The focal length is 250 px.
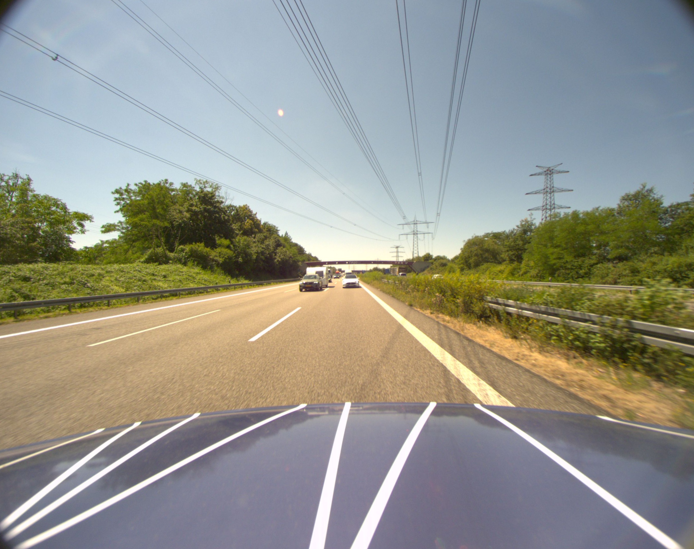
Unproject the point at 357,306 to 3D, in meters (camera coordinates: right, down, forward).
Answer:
(0.55, 1.64, 12.69)

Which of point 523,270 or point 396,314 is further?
point 523,270

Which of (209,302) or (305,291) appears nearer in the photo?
(209,302)

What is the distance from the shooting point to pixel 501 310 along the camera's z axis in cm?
667

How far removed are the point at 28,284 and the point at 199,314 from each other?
1192 centimetres

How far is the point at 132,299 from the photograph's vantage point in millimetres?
18155

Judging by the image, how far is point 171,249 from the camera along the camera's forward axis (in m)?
40.3

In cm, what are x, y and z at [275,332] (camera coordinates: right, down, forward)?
(-210, 171, 742)

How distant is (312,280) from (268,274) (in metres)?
38.7

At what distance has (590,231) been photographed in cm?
2944

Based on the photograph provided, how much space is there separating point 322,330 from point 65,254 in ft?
93.5

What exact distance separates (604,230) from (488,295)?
98.1ft

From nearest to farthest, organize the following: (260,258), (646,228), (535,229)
(646,228) → (535,229) → (260,258)

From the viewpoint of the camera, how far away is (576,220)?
1191 inches

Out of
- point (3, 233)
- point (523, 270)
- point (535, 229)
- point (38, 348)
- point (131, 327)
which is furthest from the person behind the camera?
point (535, 229)

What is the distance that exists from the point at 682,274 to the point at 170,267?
4752 cm

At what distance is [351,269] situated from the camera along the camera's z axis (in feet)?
233

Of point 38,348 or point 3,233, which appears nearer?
point 38,348

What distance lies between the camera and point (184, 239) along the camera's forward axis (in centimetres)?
4044

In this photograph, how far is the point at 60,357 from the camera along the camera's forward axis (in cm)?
562

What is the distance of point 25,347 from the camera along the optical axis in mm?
6566

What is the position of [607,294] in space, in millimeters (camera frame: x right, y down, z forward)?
(22056, 1722, 21151)

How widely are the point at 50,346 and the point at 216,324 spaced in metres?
3.94
